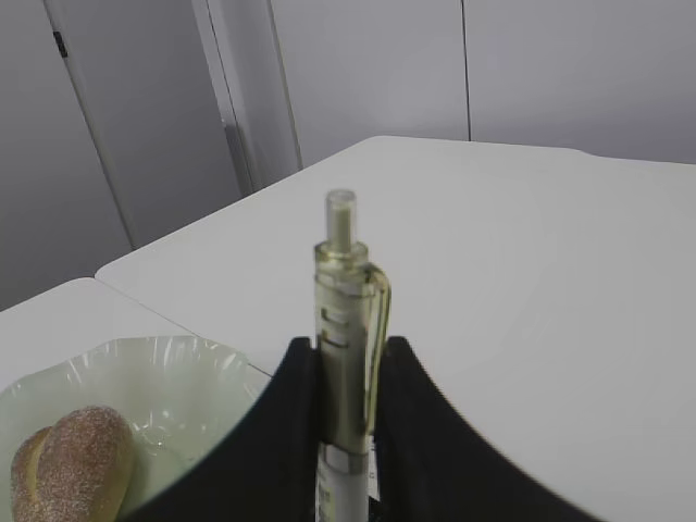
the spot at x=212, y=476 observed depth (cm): 6.9
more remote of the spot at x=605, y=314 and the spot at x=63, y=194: spot at x=63, y=194
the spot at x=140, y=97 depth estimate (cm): 116.1
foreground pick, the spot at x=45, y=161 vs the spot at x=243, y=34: spot at x=45, y=161
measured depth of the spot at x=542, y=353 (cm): 42.4
